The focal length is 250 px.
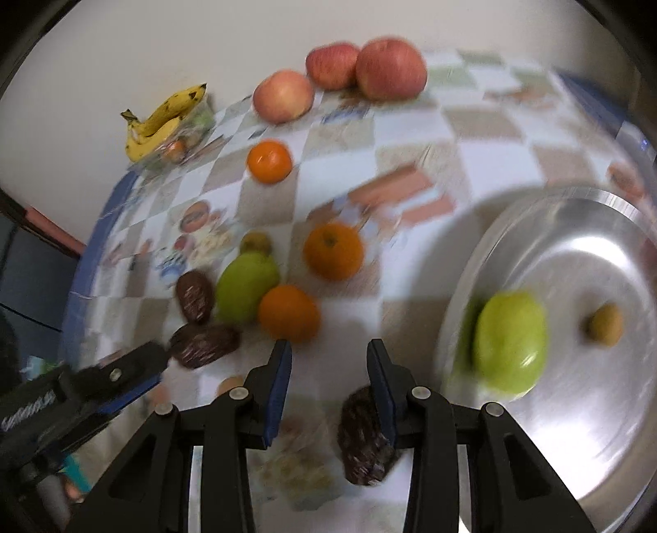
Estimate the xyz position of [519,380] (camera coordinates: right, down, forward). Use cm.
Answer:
(8.4, 4.3, 8.1)

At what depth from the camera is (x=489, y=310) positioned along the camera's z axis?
98 mm

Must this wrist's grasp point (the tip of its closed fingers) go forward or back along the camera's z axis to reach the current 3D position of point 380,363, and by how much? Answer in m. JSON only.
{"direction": "back", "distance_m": 0.033}

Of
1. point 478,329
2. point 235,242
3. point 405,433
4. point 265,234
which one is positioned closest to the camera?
point 405,433

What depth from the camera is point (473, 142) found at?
153 millimetres

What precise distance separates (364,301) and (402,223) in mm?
57

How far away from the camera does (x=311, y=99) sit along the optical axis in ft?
0.79

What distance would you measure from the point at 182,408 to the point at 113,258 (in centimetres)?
32.8

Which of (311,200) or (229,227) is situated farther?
(229,227)

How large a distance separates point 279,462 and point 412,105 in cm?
32.3

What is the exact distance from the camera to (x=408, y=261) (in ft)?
0.49

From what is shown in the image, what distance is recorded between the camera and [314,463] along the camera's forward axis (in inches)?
4.86

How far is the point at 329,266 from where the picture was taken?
0.464 ft

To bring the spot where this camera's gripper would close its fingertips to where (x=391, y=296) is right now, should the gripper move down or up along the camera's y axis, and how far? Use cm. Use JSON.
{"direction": "up", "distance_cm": 2.8}

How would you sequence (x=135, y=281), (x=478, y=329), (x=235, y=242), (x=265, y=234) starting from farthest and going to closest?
1. (x=135, y=281)
2. (x=235, y=242)
3. (x=265, y=234)
4. (x=478, y=329)

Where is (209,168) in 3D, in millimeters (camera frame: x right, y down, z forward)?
(-152, -147, 277)

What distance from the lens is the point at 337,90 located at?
25.8 cm

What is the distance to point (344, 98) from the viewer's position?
247 millimetres

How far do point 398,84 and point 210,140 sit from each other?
0.986ft

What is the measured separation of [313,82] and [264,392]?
1.189 ft

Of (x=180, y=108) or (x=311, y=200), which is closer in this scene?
(x=311, y=200)

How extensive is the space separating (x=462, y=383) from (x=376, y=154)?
0.17m

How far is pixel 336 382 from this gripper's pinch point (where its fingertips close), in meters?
0.03

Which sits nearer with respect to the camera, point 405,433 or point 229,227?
point 405,433

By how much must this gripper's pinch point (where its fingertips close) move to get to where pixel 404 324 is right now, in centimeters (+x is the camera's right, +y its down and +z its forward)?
(4.3, -1.2, 0.9)

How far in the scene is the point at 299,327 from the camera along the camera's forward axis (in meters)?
0.13

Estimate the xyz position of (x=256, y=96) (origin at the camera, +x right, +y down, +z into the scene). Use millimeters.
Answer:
(-83, -215, 226)
